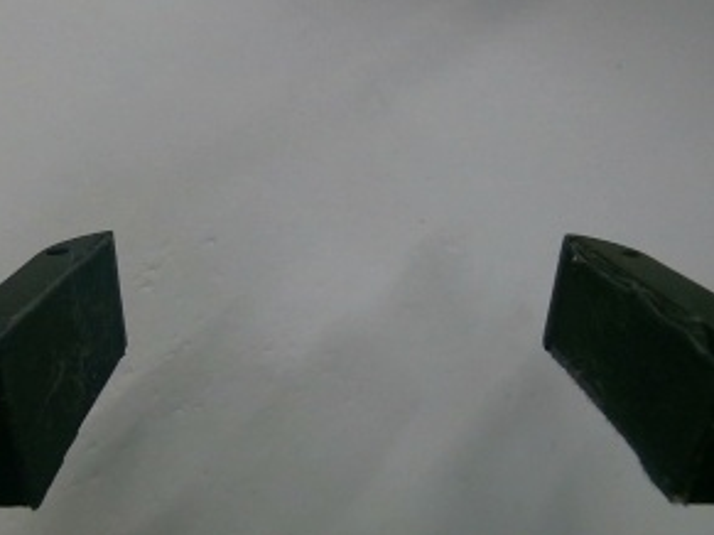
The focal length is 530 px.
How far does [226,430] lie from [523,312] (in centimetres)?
8.1

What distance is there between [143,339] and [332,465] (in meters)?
0.05

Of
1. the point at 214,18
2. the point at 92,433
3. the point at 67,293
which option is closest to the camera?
the point at 67,293

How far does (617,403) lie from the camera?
0.09m

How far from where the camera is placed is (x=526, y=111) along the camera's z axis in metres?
0.17

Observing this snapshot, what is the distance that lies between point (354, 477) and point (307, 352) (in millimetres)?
31

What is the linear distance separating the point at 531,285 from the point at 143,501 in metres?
0.11

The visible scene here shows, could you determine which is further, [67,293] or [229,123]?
[229,123]

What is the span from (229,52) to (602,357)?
0.14 meters

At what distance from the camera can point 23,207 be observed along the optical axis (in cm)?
13.4

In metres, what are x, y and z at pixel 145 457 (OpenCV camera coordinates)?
(-0.047, 0.043, 0.114)

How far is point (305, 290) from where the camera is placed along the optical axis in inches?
5.37

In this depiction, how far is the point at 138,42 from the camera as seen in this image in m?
0.16

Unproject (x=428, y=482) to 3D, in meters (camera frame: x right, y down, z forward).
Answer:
(0.016, 0.048, 0.121)

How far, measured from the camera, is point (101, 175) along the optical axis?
5.58 inches

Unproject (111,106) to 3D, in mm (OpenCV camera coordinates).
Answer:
(-73, -48, 152)

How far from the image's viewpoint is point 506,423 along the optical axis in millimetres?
130

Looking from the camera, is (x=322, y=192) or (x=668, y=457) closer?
(x=668, y=457)

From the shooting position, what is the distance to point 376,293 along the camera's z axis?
0.456 ft

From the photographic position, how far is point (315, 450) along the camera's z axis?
120 mm

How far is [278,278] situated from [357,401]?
0.04m

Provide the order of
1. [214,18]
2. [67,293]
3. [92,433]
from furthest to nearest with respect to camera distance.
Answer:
[214,18]
[92,433]
[67,293]

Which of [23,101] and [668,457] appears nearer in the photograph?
[668,457]
